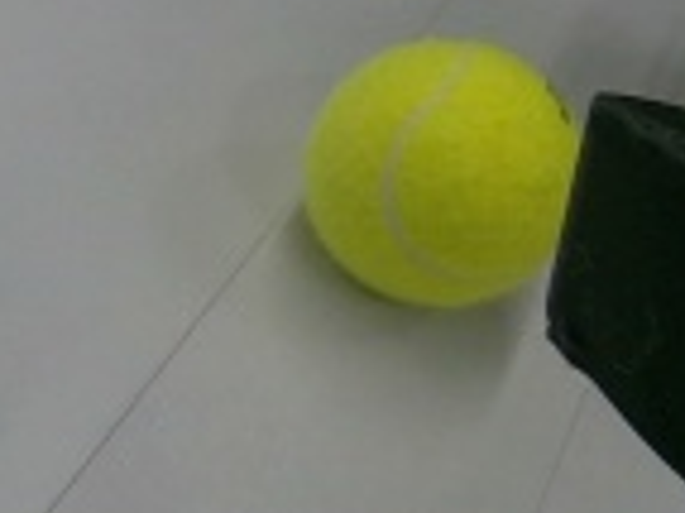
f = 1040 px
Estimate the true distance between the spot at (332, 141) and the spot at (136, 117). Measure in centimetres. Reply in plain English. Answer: The vector from the spot at (332, 141) to the spot at (136, 117) has a length of 6.6 centimeters.
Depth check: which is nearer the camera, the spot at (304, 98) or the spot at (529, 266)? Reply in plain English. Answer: Looking at the spot at (304, 98) and the spot at (529, 266), the camera sits closer to the spot at (529, 266).
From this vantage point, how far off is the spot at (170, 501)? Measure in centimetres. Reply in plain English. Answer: The spot at (170, 501) has a depth from the camera of 22.9 centimeters.
